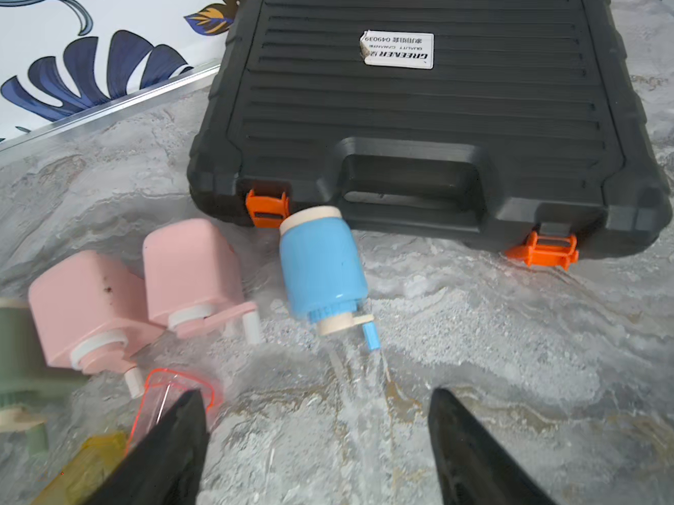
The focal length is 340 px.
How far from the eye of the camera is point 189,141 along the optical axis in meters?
0.366

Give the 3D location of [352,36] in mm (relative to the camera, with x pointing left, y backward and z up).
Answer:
(-14, -302, 188)

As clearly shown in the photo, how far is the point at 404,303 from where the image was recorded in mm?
303

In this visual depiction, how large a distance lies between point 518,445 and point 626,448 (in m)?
0.073

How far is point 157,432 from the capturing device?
7.5 cm

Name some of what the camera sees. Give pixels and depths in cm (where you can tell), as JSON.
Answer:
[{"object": "clear tray", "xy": [161, 398]}, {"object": "pink sharpener", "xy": [84, 308], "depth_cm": 23.2}, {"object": "blue sharpener", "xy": [322, 266], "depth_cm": 23.1}, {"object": "yellow tray", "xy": [74, 483], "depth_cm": 26.0}, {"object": "case", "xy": [418, 101], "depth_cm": 27.7}]

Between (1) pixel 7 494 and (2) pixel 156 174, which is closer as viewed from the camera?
(1) pixel 7 494

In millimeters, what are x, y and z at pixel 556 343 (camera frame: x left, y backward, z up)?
(-173, -290, -66)

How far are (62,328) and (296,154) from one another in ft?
0.655

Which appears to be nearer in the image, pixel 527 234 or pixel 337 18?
pixel 527 234

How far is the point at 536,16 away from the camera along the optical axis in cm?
30.1

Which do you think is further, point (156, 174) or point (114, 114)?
point (114, 114)

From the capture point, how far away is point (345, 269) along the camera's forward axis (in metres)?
0.232

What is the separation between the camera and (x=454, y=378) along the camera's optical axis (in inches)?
11.22

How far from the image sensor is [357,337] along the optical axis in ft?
0.972

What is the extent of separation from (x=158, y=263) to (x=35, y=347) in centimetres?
10.8

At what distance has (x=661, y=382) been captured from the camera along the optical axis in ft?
0.919

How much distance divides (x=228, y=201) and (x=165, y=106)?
0.670 ft
